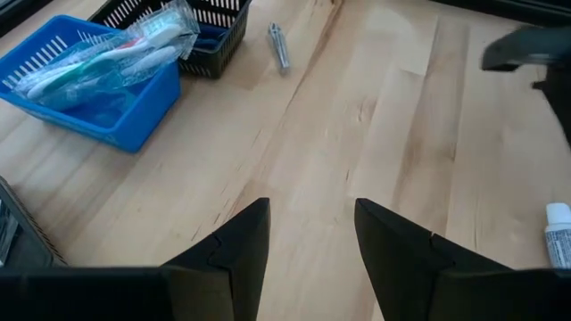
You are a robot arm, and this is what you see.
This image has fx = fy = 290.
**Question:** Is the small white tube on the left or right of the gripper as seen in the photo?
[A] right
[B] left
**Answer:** [A] right

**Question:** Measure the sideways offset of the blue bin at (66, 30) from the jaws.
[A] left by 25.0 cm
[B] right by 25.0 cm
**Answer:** [A] left by 25.0 cm

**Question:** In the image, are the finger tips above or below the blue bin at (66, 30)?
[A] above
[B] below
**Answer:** [B] below

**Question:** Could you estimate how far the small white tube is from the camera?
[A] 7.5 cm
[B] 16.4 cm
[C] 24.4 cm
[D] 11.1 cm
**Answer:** [C] 24.4 cm

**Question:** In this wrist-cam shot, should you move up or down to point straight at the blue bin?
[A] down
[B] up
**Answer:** [B] up

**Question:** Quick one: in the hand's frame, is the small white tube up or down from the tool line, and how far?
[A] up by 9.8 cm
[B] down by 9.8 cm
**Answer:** [B] down by 9.8 cm

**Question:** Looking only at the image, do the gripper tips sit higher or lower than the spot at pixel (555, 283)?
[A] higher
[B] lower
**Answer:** [A] higher

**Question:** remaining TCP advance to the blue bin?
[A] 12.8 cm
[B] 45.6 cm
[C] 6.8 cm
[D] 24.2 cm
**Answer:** [D] 24.2 cm

